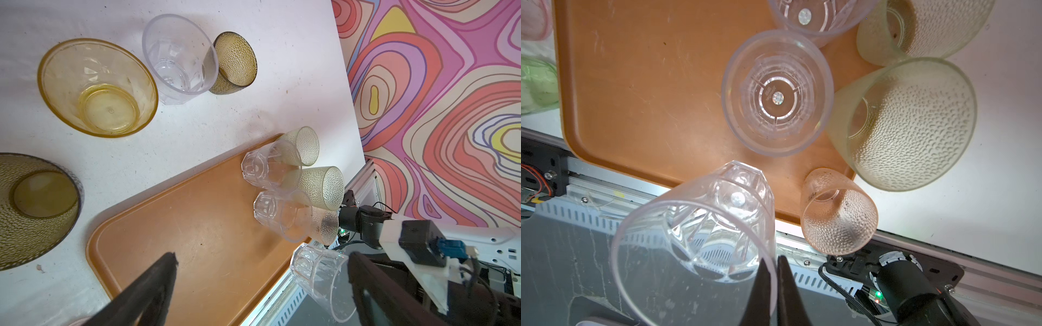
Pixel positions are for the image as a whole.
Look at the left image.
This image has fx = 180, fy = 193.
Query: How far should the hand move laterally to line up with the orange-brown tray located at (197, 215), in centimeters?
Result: Probably 10.3 cm left.
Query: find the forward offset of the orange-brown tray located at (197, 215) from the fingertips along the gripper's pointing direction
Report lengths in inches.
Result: 6.7 in.
